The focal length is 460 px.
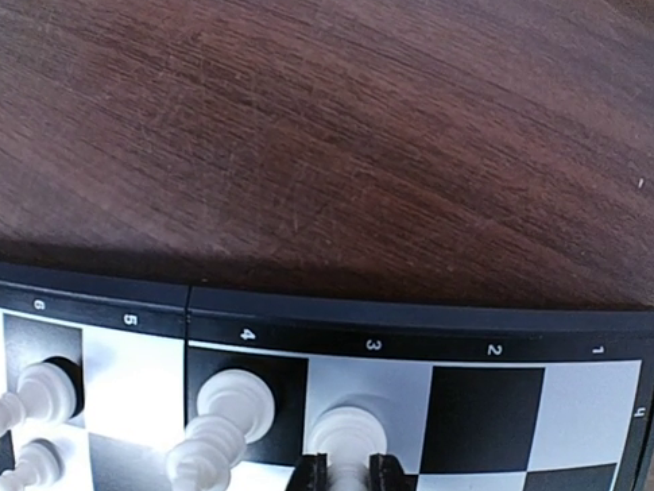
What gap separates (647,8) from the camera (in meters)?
0.123

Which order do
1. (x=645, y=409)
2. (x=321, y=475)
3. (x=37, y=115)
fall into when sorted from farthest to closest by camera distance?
(x=37, y=115) → (x=645, y=409) → (x=321, y=475)

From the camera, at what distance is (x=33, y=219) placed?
0.435ft

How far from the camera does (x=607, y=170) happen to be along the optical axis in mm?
125

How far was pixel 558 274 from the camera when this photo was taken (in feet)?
0.412

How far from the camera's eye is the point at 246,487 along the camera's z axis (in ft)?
0.373

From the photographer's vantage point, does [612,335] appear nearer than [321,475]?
No

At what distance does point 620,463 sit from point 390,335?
0.283 ft

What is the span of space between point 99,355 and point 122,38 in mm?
100

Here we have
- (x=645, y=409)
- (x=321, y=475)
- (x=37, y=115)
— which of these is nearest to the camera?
(x=321, y=475)

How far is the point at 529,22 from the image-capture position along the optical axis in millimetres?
125

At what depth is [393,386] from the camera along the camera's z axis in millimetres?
112

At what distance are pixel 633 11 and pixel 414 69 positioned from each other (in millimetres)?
89

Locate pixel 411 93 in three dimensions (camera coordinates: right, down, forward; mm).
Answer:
(25, -44, 127)

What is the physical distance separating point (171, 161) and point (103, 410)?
0.250ft

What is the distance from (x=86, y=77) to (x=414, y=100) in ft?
0.350

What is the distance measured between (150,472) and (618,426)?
5.41 inches

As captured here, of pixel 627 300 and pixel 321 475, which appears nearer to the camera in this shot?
pixel 321 475

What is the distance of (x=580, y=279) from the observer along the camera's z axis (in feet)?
0.412

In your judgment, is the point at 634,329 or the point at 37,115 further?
the point at 37,115

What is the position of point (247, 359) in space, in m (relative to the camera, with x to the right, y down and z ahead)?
(-0.020, 0.029, 0.113)

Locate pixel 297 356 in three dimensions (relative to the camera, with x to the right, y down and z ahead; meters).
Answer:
(-0.008, 0.028, 0.113)

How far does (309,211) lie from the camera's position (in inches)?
5.06
